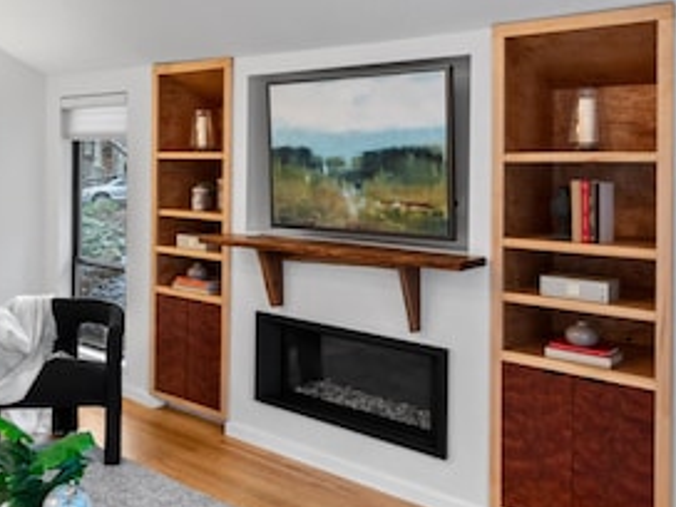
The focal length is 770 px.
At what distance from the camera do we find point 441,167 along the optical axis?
3434mm

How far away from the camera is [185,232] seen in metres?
4.67

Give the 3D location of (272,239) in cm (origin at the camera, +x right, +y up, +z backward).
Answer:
(-35, 7, -386)

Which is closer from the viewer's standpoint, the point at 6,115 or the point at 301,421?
the point at 301,421

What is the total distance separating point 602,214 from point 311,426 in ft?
5.66

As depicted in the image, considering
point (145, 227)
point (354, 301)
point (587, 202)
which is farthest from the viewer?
point (145, 227)

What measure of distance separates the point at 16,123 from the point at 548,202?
353 cm

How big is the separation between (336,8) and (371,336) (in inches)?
59.5

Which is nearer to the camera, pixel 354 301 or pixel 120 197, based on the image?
pixel 354 301

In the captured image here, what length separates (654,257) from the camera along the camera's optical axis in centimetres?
290

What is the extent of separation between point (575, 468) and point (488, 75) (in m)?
1.58

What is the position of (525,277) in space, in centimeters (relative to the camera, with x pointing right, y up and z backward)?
(77, -9, -338)

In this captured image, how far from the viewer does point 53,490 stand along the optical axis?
6.88 feet

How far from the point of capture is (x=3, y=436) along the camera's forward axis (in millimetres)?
2110

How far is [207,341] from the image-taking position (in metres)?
4.33

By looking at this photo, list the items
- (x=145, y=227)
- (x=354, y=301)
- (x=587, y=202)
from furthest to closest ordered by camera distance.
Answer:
1. (x=145, y=227)
2. (x=354, y=301)
3. (x=587, y=202)

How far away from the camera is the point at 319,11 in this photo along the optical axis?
133 inches

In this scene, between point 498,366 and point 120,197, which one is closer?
point 498,366

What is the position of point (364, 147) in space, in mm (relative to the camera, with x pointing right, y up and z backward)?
(109, 507, -3674)

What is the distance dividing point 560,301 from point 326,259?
990 millimetres

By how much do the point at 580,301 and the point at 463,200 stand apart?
67 centimetres

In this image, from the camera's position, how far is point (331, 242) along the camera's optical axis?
3.87 meters

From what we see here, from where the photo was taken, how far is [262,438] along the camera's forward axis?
411 centimetres
